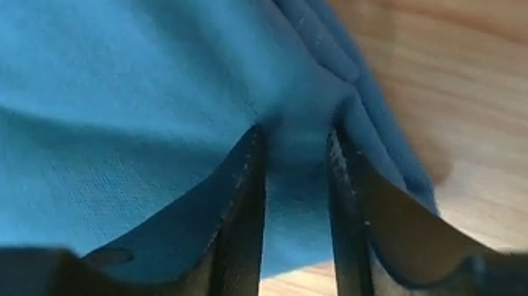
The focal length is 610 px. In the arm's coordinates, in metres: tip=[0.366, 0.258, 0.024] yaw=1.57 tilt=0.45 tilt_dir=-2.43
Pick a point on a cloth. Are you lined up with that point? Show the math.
Cloth: pixel (62, 2)
Spot straight below the gripper: (297, 145)
Offset right in the image ≈ -0.058 m
Offset up in the image ≈ 0.032 m
Image right, in the arm's axes = (cos(yaw), sin(yaw)) = (cos(1.57), sin(1.57)) = (0.001, 1.000)
Image up, in the arm's axes = (-sin(yaw), cos(yaw)) = (-1.000, 0.001)
Move = offset right × image right + offset up × image up = -0.058 × (0.001, 1.000) + 0.032 × (-1.000, 0.001) = (-0.032, -0.058) m
Target = tip + move = (0.366, 0.258) + (-0.032, -0.058) = (0.334, 0.200) m
Length of the move = √((-0.032)² + (-0.058)²) = 0.066 m
Lined up (within 0.02 m)? 0.066 ≥ 0.02, so no
